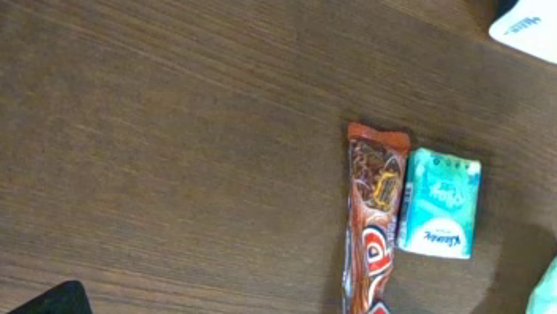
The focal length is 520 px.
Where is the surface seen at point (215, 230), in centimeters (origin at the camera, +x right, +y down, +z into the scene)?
(-4.2, 5.1, 37.5)

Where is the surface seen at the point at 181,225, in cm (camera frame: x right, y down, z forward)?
(-6.5, 4.7, 37.1)

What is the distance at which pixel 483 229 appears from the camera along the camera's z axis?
0.41m

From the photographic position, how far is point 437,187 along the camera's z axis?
368mm

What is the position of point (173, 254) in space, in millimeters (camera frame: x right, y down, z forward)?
(-70, 66, 370)

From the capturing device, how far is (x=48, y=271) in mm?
357

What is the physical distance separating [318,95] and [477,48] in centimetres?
14.7

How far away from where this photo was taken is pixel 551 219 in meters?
0.42

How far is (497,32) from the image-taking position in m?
0.41

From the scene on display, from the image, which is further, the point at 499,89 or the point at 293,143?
the point at 499,89

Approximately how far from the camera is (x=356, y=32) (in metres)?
0.40

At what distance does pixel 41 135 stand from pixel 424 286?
11.62 inches

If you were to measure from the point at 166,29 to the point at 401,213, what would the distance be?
0.21 meters

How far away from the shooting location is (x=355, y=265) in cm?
36.6

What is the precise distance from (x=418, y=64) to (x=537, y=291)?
8.20 inches

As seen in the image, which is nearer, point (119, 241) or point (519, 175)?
point (119, 241)

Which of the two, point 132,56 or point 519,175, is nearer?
point 132,56

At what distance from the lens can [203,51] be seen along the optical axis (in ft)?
1.24

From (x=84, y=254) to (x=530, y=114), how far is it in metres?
0.36

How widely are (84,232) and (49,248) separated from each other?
0.02 meters

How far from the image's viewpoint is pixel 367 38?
1.309ft
